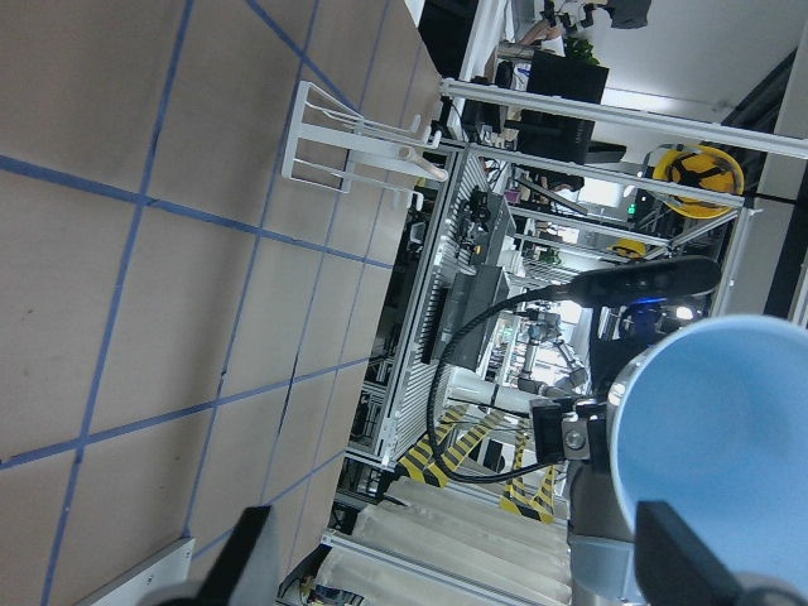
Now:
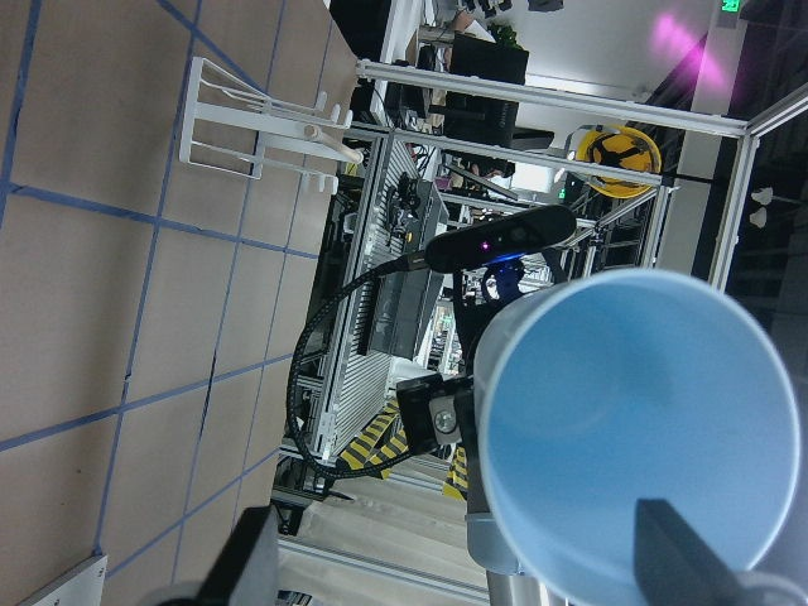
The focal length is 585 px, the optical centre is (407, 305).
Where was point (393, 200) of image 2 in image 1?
[464, 212]
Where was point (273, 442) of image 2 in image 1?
[340, 444]
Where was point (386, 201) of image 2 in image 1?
[458, 213]
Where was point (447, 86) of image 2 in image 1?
[526, 105]
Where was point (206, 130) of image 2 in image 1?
[306, 148]
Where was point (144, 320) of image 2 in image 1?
[241, 322]
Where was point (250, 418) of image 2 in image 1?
[322, 419]
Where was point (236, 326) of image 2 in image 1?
[317, 331]
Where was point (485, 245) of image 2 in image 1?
moved
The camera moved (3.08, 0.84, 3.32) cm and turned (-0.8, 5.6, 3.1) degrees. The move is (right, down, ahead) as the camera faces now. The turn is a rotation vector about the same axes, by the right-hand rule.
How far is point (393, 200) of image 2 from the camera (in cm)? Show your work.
Match in image 1: (464, 212)
Lens distortion: small
With the camera's turn undone = (464, 212) rotated by (0.8, -5.6, -3.1) degrees = (401, 203)
Shift in x = 401 − 393 = 8 px, too small to triangulate
Estimated depth ≈ 222.7 cm
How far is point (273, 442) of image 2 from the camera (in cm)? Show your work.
Match in image 1: (340, 444)
Lens distortion: small
With the camera's turn undone = (340, 444) rotated by (0.8, -5.6, -3.1) degrees = (289, 442)
Shift in x = 289 − 273 = 16 px
Pixels from centre = 289 − 407 = -118 px
Depth = (focal length × move right − pixels from centre × move ahead) ÷ shift = (585 × 3.08 − (-118) × 3.32) ÷ 16 = (1801.8 − (-391.76)) ÷ 16 = 2193.56 ÷ 16 = 137.1 cm
